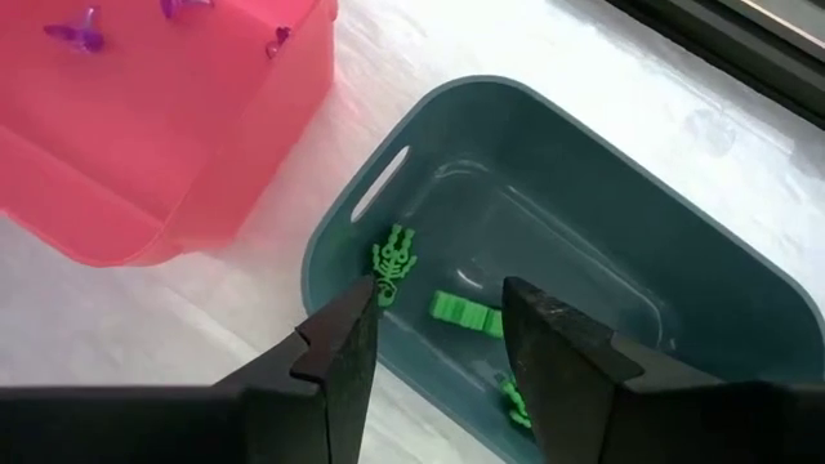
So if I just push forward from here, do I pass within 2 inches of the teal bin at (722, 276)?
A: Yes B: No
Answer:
B
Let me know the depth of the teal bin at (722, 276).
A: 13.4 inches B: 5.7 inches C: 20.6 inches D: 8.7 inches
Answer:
B
